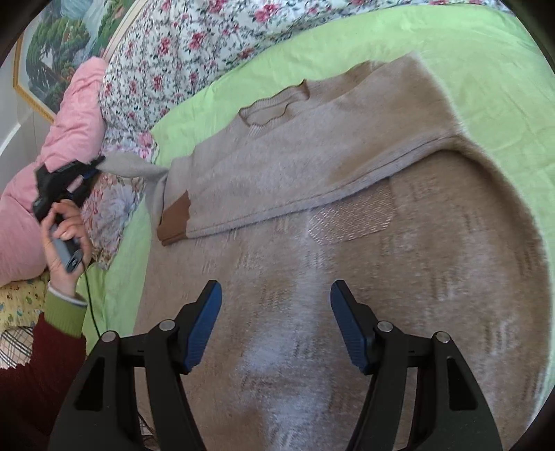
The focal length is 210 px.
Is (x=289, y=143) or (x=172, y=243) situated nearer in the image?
(x=289, y=143)

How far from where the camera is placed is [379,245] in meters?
0.143

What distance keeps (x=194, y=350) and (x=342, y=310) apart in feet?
0.222

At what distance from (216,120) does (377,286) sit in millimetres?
449

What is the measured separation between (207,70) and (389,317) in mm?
556

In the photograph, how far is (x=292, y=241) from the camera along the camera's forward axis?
0.188 m

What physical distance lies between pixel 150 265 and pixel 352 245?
31.7cm

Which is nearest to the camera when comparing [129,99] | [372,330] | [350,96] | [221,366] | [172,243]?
[372,330]

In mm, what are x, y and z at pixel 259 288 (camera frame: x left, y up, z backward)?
(14, -50, -181)

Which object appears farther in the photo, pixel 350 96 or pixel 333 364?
pixel 350 96

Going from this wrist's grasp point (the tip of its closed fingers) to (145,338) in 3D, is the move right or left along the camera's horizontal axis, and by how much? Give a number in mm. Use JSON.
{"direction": "left", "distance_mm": 51}

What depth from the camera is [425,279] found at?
10.8 centimetres

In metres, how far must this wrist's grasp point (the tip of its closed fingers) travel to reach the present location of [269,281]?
0.052

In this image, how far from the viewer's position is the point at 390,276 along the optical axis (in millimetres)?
126

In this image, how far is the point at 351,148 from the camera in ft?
0.614

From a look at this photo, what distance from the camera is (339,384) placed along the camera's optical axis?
108 millimetres

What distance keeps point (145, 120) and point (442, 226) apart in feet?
2.471

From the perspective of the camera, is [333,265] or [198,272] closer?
[333,265]

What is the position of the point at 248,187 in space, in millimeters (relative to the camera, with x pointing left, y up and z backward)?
(30, 49, -237)

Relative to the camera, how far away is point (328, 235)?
174 millimetres

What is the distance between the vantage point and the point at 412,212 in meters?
0.134

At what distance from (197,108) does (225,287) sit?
465mm

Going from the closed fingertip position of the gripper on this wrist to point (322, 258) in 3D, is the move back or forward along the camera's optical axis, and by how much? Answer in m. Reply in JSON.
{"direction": "forward", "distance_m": 0.038}

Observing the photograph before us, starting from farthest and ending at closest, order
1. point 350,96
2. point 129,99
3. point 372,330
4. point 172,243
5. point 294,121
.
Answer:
point 129,99 > point 172,243 > point 294,121 > point 350,96 > point 372,330

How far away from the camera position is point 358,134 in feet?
0.627

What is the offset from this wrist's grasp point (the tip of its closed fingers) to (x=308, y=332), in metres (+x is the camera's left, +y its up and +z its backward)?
(-0.022, -0.037, -0.013)

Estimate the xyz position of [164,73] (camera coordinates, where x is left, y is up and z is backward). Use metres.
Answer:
(0.284, 0.402, -0.381)
